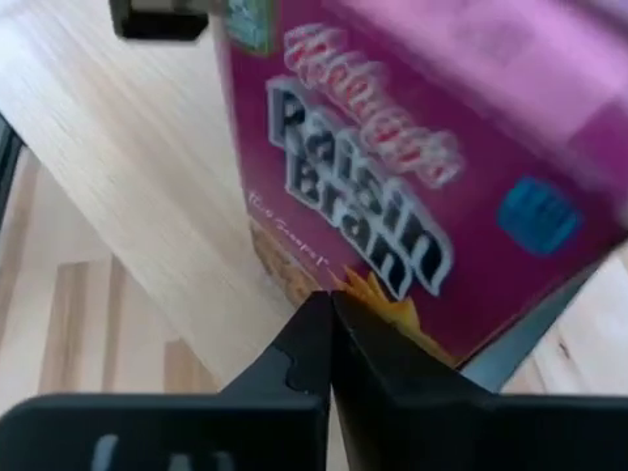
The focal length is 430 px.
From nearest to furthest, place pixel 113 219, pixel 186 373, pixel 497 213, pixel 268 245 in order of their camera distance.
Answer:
pixel 497 213 < pixel 268 245 < pixel 113 219 < pixel 186 373

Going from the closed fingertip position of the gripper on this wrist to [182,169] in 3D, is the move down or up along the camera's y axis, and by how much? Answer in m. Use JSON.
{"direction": "up", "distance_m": 0.050}

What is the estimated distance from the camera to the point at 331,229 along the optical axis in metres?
0.102

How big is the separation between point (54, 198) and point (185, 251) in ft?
0.821

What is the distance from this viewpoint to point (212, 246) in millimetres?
178

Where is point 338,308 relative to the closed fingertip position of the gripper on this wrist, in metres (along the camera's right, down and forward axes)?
(0.001, -0.003, -0.016)

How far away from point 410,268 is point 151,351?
0.257 meters

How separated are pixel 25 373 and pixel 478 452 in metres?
0.332

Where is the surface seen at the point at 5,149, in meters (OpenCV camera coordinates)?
(-0.290, -0.081, 0.381)

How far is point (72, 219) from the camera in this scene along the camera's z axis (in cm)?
34.5

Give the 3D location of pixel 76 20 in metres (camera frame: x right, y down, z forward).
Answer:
(-0.150, -0.136, 0.257)

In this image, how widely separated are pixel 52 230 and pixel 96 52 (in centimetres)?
16.6

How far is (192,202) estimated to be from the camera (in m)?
0.190

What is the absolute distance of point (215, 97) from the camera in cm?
22.3

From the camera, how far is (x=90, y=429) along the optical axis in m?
0.033

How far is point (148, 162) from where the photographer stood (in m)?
0.201

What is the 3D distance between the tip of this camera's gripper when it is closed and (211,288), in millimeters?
74

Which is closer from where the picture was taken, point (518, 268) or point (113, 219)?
point (518, 268)

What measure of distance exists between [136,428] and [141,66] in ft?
0.809

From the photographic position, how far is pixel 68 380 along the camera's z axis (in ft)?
0.921

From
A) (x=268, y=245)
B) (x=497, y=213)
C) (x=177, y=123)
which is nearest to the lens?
(x=497, y=213)

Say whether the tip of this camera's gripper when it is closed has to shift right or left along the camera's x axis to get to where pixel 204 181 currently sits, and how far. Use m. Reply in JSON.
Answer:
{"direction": "left", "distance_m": 0.055}

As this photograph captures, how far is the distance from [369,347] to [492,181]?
0.111 feet

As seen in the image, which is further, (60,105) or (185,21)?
(60,105)

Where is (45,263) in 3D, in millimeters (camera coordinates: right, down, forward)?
(-213, 22, 322)

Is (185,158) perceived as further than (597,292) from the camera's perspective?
No

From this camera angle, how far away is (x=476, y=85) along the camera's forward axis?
0.057 meters
